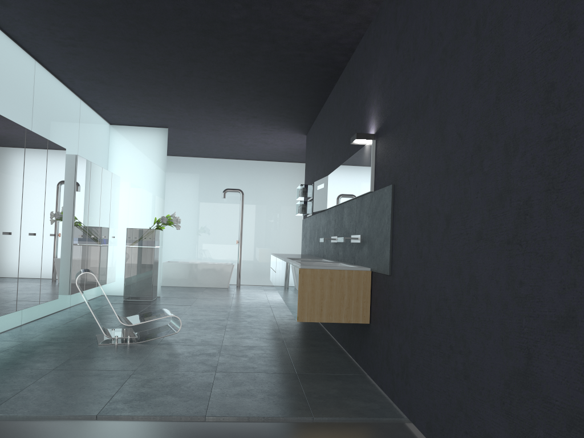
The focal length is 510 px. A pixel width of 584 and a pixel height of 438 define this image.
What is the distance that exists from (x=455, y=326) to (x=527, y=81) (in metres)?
1.46

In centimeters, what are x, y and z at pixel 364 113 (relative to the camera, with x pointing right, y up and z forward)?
(83, 133, 574)

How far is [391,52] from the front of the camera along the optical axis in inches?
186

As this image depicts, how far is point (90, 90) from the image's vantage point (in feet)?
28.5

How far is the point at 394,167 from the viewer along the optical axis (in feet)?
14.7

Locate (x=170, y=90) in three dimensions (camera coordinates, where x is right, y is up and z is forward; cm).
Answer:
(-205, 234, 850)

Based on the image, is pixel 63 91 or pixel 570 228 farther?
pixel 63 91

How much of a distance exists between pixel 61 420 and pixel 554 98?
3.66 metres

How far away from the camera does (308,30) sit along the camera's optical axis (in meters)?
5.88

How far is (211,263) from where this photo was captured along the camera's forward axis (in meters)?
14.1

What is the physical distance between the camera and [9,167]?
18.8ft

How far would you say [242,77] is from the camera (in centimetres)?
765

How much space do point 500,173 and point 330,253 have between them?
5.01 metres

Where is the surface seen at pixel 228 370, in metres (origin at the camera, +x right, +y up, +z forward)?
(-0.63, -1.41, 5.07)

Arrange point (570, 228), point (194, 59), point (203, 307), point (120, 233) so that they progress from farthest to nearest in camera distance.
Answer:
point (120, 233), point (203, 307), point (194, 59), point (570, 228)

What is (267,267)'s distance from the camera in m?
15.3

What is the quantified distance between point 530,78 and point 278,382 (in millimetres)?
3427

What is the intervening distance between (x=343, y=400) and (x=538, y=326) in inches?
94.2

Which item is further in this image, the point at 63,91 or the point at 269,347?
the point at 63,91

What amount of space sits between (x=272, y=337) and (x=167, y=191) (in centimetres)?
920

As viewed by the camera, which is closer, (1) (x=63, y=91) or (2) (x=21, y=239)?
(2) (x=21, y=239)

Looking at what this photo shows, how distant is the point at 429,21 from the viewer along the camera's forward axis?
3.75 meters

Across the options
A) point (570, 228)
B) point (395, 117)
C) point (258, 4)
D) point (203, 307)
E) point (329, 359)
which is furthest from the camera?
point (203, 307)
